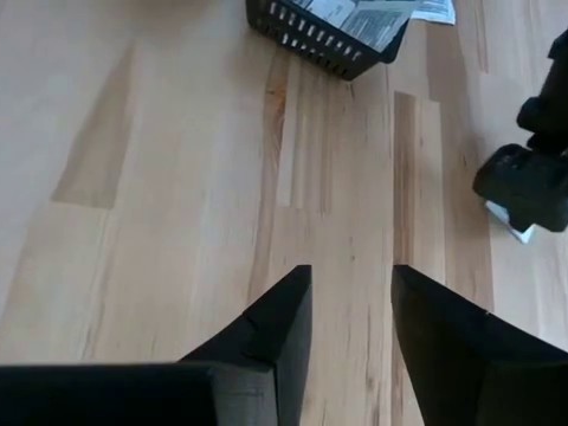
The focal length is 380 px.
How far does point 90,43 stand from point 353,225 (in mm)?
207

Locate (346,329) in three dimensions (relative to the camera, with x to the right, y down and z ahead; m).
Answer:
(0.041, 0.076, 0.246)

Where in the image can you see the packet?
[501,212]

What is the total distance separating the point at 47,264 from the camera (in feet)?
0.711

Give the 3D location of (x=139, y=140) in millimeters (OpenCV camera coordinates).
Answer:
(-89, -45, 246)

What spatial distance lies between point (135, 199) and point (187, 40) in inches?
4.64

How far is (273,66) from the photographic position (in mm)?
283

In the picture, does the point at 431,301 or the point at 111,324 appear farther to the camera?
the point at 111,324

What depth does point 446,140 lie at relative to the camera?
1.005ft

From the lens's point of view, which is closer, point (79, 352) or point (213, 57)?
point (79, 352)

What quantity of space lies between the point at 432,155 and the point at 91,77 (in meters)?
0.246

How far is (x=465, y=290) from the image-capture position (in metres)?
0.275

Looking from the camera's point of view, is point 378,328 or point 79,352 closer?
point 79,352

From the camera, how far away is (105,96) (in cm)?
24.8

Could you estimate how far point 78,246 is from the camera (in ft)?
0.730

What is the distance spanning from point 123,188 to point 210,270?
0.070 meters

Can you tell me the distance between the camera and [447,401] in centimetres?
6.8

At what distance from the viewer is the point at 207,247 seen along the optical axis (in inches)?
9.41
